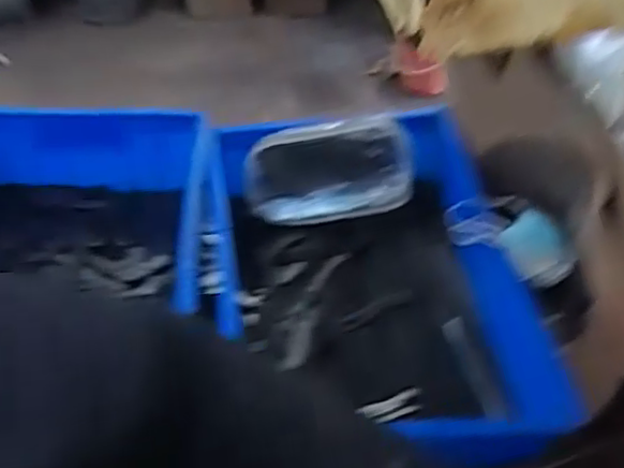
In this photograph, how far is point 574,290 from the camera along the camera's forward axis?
29.02 inches

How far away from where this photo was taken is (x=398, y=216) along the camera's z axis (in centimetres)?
82.5

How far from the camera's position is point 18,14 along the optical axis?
2115 millimetres

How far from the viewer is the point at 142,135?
34.06 inches

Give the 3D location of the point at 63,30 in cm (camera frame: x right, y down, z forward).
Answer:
(-75.4, -62.3, 210.3)

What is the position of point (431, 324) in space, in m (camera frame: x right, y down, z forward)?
(0.130, 0.095, 0.767)

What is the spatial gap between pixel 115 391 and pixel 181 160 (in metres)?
0.616

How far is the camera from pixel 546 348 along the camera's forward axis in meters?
0.738

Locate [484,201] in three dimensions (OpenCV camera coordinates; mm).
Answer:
(182, -36, 731)

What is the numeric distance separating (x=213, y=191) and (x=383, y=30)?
1393mm

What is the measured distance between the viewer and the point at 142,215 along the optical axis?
0.894 m

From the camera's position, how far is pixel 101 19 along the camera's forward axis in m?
2.149

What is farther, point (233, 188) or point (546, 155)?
point (233, 188)

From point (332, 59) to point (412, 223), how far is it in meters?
1.396

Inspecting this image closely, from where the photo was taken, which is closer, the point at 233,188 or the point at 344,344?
the point at 344,344

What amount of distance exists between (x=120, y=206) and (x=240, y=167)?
0.171m

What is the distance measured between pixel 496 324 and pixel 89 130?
52.6 centimetres

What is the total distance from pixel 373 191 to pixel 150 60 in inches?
57.25

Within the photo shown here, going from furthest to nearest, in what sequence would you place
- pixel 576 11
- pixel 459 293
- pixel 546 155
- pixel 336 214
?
1. pixel 336 214
2. pixel 459 293
3. pixel 546 155
4. pixel 576 11

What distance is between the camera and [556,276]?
2.249 ft

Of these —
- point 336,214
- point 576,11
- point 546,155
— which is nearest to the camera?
point 576,11

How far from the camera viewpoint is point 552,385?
730 millimetres

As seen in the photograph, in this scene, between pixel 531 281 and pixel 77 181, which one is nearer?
pixel 531 281
